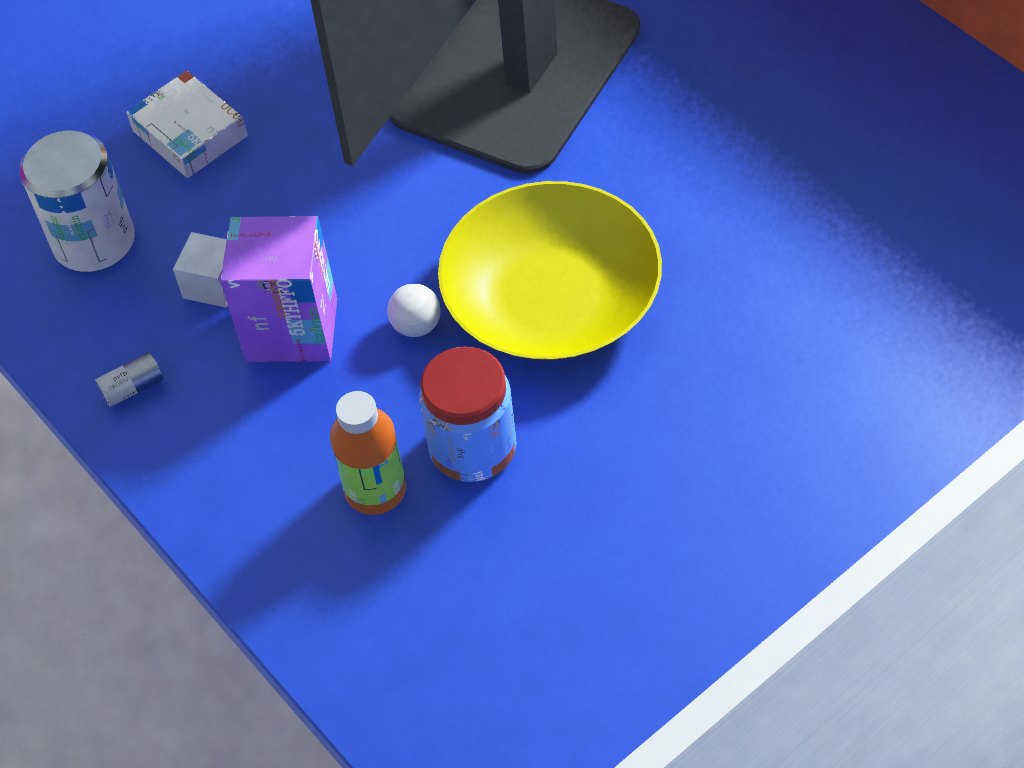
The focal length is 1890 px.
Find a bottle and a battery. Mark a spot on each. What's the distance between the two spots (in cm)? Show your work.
Bottle: at (367, 455), depth ≈ 142.7 cm
Battery: at (129, 379), depth ≈ 155.6 cm
Difference across the image ≈ 21.4 cm
Depth difference = 155.6 - 142.7 = 12.9 cm
Total distance = √(difference across the image² + depth difference²) = √(21.4² + 12.9²) = 25.0 cm
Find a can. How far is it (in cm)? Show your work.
Pixel: (78, 200)
Edge pixels: (50, 134), (107, 267)
Span in pixels = √((107 - 50)² + (267 - 134)²) = 145 px
Real span ≈ 12.5 cm
Depth = focal length × real span / span in pixels = 1890 × 12.5 / 145 = 162.9 cm
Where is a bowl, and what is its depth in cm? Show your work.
Pixel: (550, 270)
Edge pixels: (438, 270), (661, 270)
Span in pixels = 661 - 438 = 223 px
Real span ≈ 18.6 cm
Depth = focal length × real span / span in pixels = 1890 × 18.6 / 223 = 157.6 cm
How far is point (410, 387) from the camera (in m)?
1.562
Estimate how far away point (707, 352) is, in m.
1.563
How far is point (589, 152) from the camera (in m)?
1.693
